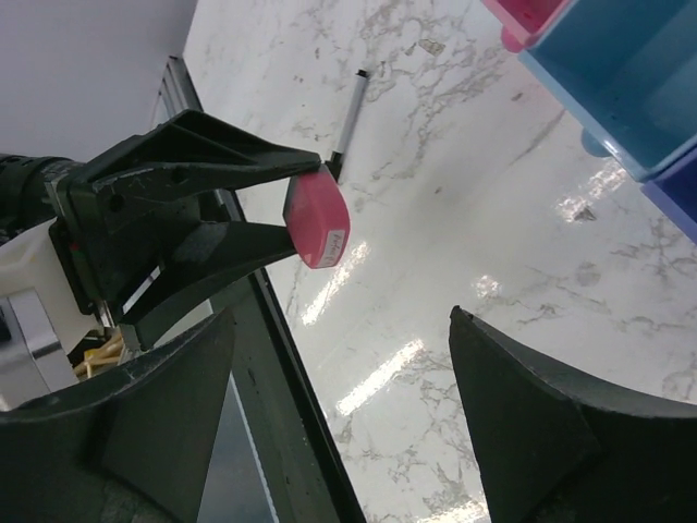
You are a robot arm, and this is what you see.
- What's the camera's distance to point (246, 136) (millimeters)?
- Approximately 243 millimeters.
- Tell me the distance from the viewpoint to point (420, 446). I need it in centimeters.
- Approximately 32.3 centimeters.
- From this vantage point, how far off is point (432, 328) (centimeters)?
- Approximately 31.3 centimeters.
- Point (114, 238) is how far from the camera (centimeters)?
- Approximately 19.4 centimeters.
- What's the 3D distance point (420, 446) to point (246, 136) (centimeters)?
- Approximately 25.3 centimeters.
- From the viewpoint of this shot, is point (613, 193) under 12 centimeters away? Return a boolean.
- False
